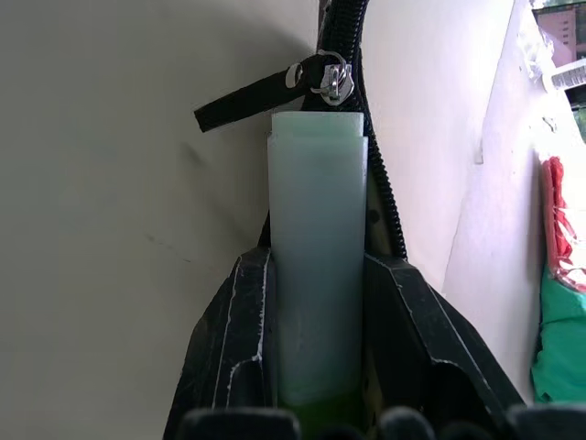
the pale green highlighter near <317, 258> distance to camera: 3.3 in.
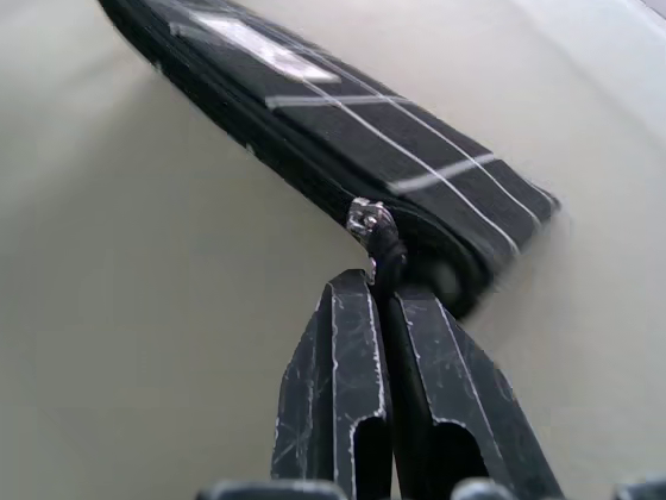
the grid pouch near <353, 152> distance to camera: 4.2 in.
